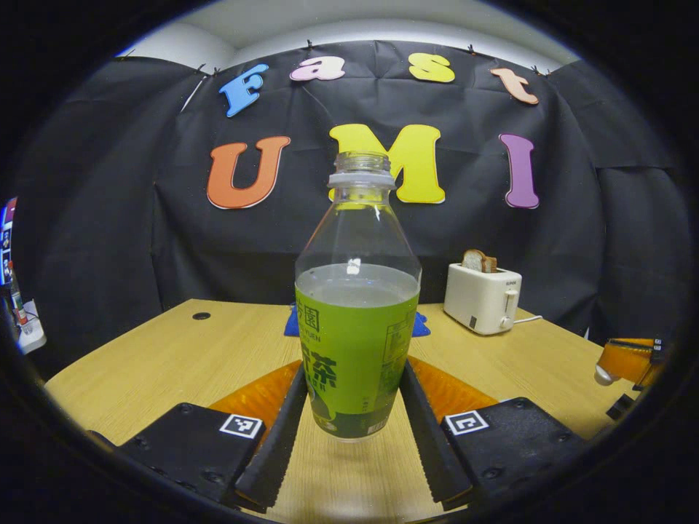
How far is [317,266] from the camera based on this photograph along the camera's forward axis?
0.094 meters

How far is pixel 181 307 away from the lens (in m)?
0.554

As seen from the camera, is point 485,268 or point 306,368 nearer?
point 306,368

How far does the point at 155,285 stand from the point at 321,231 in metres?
0.827

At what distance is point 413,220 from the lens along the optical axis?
606 millimetres

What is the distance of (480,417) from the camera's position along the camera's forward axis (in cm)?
5.8

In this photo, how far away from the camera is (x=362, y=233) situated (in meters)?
0.094

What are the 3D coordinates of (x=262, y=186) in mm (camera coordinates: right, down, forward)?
(-263, -260, 628)

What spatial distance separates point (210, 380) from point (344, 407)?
0.302m

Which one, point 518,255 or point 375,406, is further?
point 518,255

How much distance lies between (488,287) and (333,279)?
1.453 feet

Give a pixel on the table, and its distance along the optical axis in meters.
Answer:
(191, 357), 0.319 meters

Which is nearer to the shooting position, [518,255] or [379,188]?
[379,188]

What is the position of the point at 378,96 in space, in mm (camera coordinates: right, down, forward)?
(97, -637, 582)

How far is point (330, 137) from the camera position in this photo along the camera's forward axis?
0.607m

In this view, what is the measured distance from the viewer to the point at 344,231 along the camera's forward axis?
0.314 feet

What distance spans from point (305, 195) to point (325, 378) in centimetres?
60.6

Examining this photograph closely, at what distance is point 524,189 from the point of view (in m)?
0.547

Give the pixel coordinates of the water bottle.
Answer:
(357, 314)
